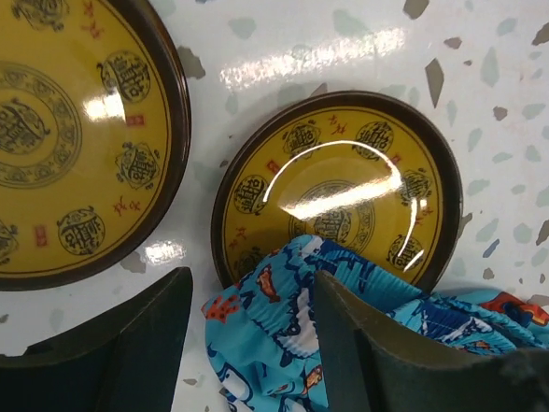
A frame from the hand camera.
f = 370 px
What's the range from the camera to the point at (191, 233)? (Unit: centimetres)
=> I'd estimate 20.5 cm.
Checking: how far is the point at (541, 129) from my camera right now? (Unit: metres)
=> About 0.241 m.
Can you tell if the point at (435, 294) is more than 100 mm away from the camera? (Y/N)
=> Y
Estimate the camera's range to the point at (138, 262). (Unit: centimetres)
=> The camera is 20.2 cm from the point at (138, 262).
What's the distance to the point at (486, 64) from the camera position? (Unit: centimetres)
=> It's 22.0 cm away.
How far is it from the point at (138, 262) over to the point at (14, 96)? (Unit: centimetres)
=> roughly 9.8 cm
